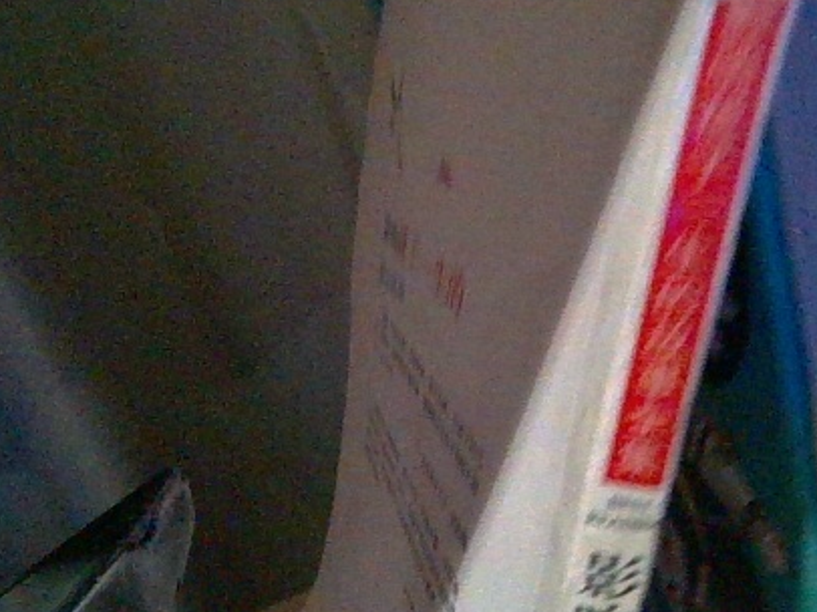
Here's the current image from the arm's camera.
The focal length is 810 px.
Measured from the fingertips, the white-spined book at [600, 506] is 29 millimeters away.
